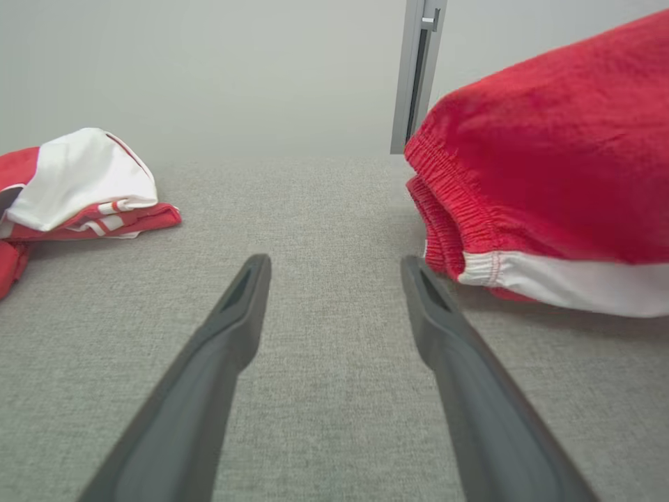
* **camera range to the spot at pixel (585, 29):** 55.7 cm
* **the spot at pixel (539, 97) depth:** 14.8 cm
* **farther from lens, the spot at pixel (359, 48) or the spot at pixel (8, 192):** the spot at pixel (359, 48)
* **camera-nearest of the spot at pixel (358, 340) and the spot at pixel (149, 65):** the spot at pixel (358, 340)
